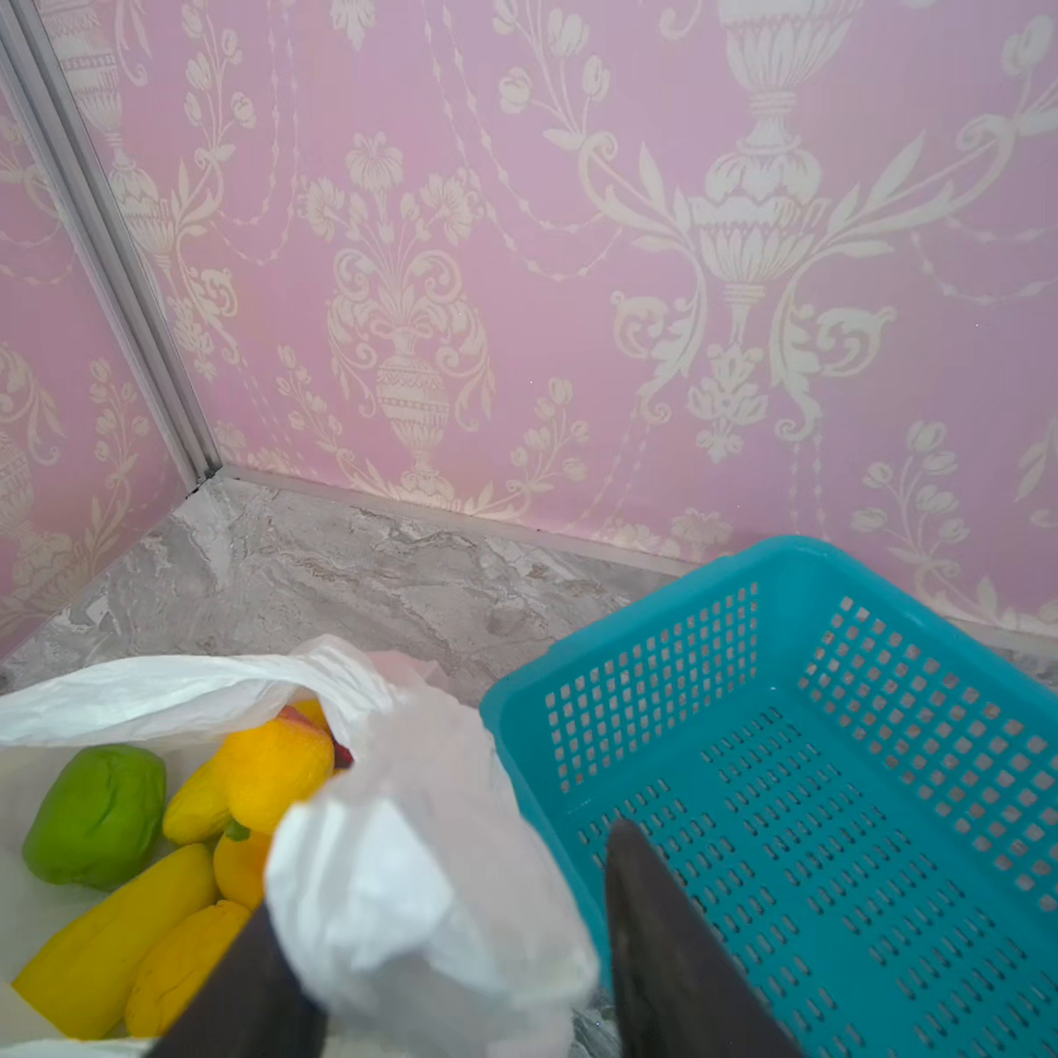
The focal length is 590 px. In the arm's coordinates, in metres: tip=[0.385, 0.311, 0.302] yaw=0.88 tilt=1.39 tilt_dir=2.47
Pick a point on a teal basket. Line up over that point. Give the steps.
Teal basket: pixel (625, 677)
Going straight down, the gripper lands: below the image
Gap right in the image ≈ 0.080 m
Gap up in the image ≈ 0.191 m
Image right, in the arm's axes = (cos(yaw), sin(yaw)) = (cos(0.88), sin(0.88)) = (0.637, 0.771)
Image up, in the arm's axes = (-sin(yaw), cos(yaw)) = (-0.771, 0.637)
Move = gap right · image right + gap up · image up = 0.080 · (0.637, 0.771) + 0.191 · (-0.771, 0.637) = (-0.096, 0.183) m
Target = tip + move = (0.385, 0.311) + (-0.096, 0.183) = (0.289, 0.494) m
Length of the move = √((-0.096)² + 0.183²) = 0.207 m
Lined up before the move (within 0.02 m)? 0.207 ≥ 0.02, so no
